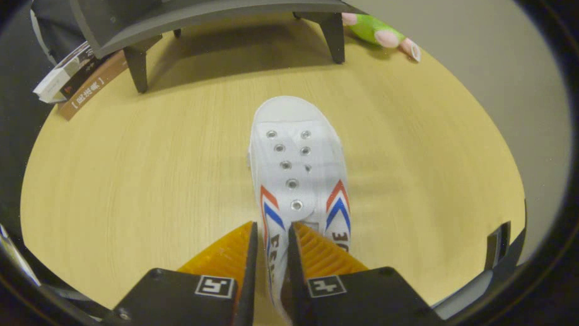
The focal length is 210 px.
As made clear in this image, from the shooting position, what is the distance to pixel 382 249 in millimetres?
164

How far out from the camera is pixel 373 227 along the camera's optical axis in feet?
0.575

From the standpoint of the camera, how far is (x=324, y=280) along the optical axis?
7.6 centimetres

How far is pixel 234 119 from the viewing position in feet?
0.762

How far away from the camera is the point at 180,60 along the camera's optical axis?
0.302 metres

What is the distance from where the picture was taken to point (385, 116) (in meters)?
0.253

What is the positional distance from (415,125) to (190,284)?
0.312m

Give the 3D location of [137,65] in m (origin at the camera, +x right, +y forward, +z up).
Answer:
(-0.223, 0.213, 0.164)

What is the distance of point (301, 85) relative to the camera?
271 millimetres

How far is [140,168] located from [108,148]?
80mm

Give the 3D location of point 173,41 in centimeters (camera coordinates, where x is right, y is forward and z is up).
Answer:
(-27.0, 35.1, 33.1)

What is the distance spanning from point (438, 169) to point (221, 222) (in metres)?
0.259

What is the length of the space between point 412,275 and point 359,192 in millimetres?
121

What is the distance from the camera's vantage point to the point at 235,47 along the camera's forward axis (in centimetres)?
32.4

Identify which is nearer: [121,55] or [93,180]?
[93,180]

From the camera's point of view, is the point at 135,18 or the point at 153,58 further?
the point at 153,58

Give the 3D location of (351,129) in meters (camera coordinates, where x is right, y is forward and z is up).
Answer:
(0.074, 0.234, 0.044)

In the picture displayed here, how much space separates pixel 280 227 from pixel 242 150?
0.352 feet

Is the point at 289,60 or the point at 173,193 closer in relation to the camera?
the point at 173,193

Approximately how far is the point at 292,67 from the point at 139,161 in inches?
10.56

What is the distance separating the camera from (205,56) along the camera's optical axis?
308mm
